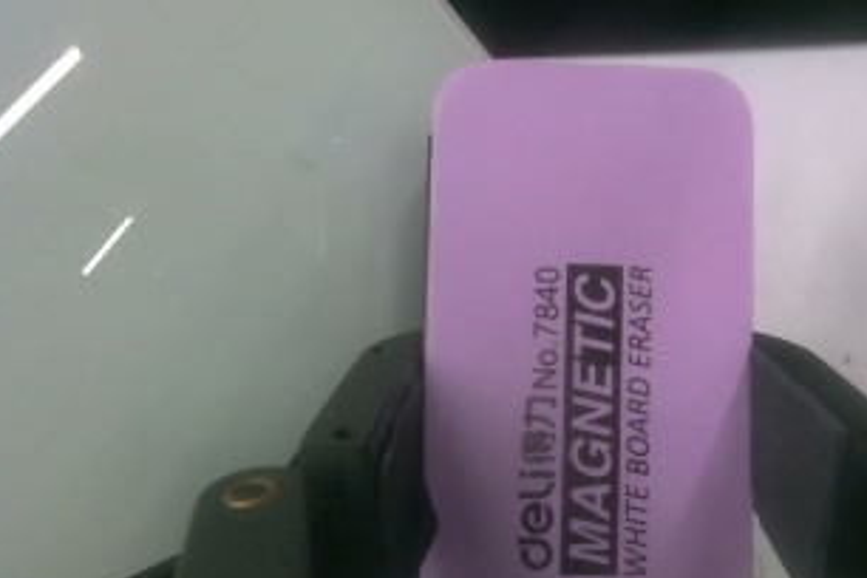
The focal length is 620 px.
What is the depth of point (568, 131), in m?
0.088
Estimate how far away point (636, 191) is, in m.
0.086
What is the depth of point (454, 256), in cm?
8.7
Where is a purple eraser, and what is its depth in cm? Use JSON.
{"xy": [585, 573], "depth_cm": 8.0}
